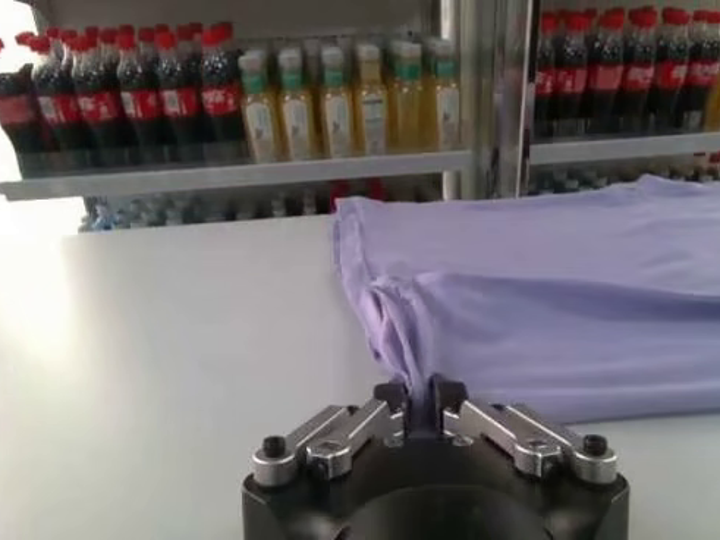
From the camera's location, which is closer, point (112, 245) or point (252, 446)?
point (252, 446)

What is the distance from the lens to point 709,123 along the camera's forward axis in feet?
3.30

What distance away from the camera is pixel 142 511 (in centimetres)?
19.0

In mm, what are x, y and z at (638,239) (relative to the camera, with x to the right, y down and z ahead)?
(223, -24, 372)

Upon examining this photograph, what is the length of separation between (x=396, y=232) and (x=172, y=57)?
693mm

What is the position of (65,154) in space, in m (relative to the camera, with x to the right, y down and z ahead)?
(-0.551, -0.215, 0.937)

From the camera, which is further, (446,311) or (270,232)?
(270,232)

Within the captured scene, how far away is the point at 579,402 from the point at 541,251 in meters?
0.15

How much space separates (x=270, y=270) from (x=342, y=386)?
13.5cm

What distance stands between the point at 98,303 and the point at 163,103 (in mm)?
683

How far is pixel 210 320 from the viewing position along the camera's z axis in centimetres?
31.0

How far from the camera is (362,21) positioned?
1175 mm

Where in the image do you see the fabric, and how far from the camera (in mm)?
[609,294], 274 mm

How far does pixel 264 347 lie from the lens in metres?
0.28

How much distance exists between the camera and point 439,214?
1.413 ft

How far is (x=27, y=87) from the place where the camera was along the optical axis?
2.899 ft

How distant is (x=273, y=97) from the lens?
92.3cm
